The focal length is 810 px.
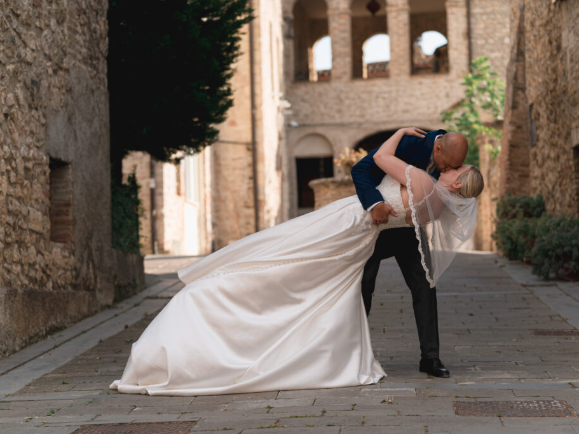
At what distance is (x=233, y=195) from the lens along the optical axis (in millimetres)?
25287

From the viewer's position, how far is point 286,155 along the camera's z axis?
31.6 metres

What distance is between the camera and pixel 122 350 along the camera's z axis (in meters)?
6.49

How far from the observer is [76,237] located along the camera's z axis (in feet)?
27.5

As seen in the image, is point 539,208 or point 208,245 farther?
point 208,245

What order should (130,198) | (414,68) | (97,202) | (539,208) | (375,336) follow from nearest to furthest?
(375,336) < (97,202) < (130,198) < (539,208) < (414,68)

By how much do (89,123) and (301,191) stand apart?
27.3 metres

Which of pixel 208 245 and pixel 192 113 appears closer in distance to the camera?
pixel 192 113

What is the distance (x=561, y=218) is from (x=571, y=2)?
288 centimetres

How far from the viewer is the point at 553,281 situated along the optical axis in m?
9.96

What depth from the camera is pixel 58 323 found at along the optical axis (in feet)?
25.0

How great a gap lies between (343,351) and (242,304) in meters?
0.65

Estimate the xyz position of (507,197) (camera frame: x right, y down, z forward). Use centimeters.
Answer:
(369, -32, 1369)

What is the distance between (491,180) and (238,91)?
9446mm

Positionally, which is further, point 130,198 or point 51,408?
point 130,198

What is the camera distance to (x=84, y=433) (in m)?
3.81

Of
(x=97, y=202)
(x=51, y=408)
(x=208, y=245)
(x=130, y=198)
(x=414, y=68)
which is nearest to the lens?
(x=51, y=408)

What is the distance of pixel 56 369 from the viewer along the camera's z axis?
580cm

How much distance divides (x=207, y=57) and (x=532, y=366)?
23.4ft

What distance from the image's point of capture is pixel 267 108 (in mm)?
25822

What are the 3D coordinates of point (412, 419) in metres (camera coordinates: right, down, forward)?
(0.57, 0.93, 3.73)

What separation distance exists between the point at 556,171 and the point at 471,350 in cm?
709

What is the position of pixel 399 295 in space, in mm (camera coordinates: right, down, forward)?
(1296, 921, 9541)
